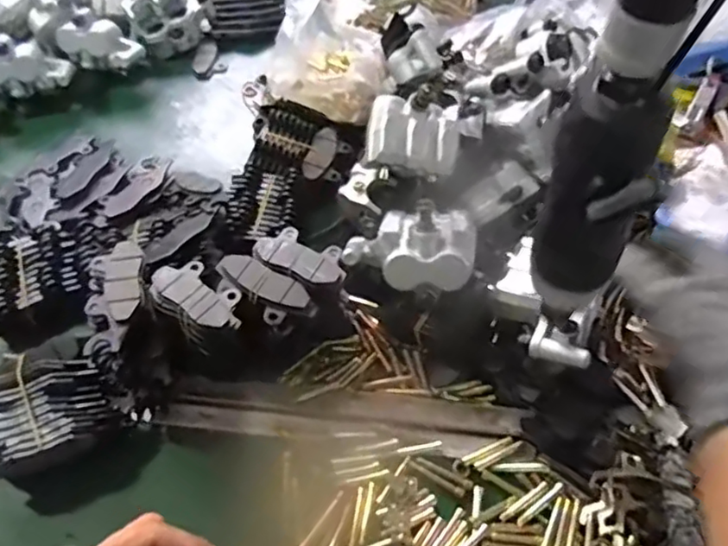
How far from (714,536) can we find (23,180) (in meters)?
0.614

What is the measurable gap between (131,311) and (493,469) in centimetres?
28.6

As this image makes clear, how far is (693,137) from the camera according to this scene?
533mm

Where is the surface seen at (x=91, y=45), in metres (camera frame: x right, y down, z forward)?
(-0.309, -0.257, 0.634)

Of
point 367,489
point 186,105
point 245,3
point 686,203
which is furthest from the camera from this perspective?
point 245,3

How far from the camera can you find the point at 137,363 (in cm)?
43.8

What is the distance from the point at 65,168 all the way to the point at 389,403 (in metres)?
0.405

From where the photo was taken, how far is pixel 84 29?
2.052ft

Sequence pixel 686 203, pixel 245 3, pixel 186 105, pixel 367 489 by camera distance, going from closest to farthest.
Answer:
pixel 367 489
pixel 686 203
pixel 186 105
pixel 245 3

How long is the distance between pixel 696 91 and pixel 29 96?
26.73 inches

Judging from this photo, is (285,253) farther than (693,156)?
No

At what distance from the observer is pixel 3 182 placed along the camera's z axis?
21.95 inches

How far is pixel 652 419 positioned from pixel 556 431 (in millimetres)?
63

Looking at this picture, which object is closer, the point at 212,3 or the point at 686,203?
the point at 686,203

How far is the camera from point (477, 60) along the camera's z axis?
0.620 m

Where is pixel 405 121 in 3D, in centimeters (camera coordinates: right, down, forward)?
(3.1, -12.3, 48.2)

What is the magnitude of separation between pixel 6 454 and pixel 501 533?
0.346m

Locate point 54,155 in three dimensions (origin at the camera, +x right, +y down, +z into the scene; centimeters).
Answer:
(-32.8, -12.4, 59.3)

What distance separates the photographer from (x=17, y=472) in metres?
0.390

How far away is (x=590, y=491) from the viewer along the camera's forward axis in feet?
1.433

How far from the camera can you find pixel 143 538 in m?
0.282

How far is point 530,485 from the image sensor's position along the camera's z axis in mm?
442

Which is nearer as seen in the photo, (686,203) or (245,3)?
(686,203)
